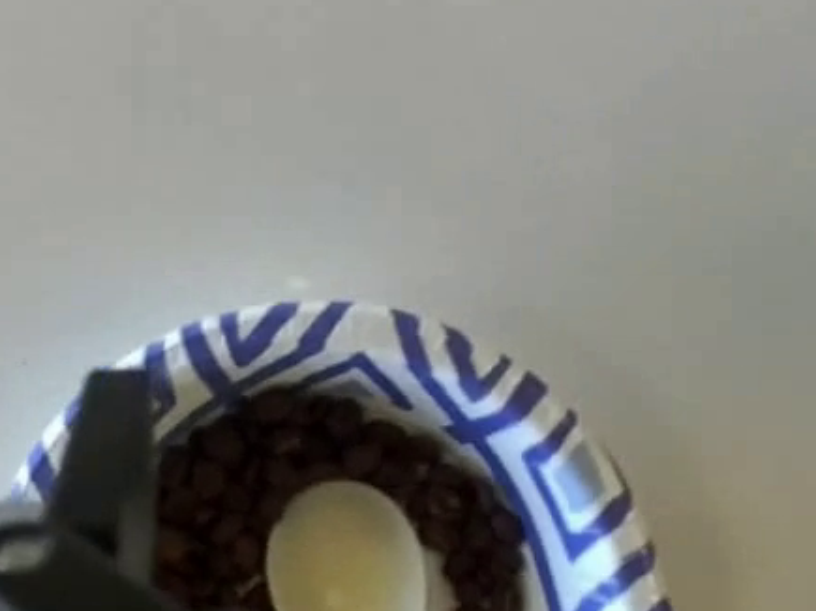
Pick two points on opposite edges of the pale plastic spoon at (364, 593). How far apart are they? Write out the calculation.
True size ≈ 3.8 cm
Edges: (267, 577), (424, 604)
Size in the image = √((424 - 267)² + (604 - 577)²) = 159 px
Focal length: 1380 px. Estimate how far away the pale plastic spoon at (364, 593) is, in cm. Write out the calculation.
Distance = focal length · true size / size in the image = 1380 · 3.8 / 159 = 33.0 cm
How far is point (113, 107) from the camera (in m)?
0.329
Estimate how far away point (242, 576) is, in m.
0.324
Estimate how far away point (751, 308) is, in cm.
32.4
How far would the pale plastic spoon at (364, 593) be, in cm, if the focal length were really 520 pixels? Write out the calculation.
Distance = focal length · true size / size in the image = 520 · 3.8 / 159 = 12.4 cm
